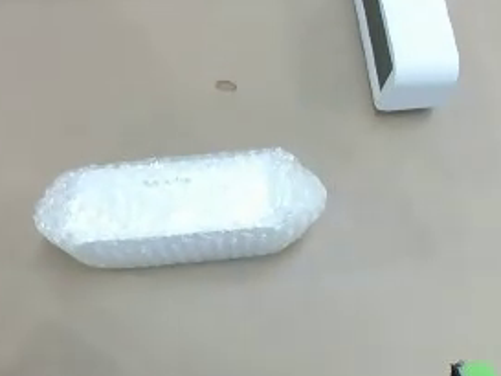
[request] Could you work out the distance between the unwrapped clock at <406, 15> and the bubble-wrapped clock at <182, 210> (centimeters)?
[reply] 20.8 centimeters
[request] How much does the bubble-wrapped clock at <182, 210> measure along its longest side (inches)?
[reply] 7.2 inches
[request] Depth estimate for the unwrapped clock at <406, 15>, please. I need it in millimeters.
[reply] 442 millimeters
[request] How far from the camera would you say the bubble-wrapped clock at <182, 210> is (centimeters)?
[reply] 39.5 centimeters
